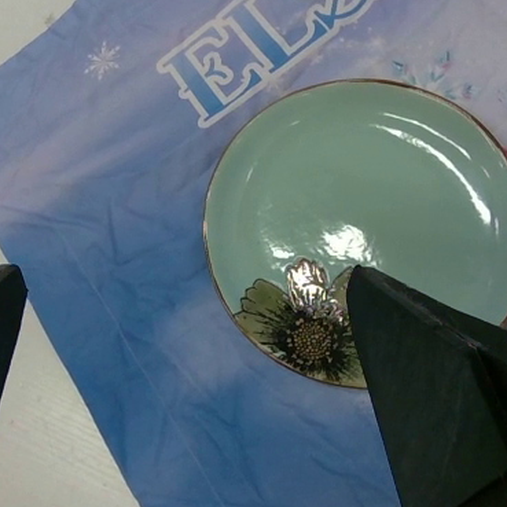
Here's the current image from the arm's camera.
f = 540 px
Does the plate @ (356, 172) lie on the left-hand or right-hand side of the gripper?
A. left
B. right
B. right
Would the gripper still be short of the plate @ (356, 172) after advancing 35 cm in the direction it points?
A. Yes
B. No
B. No
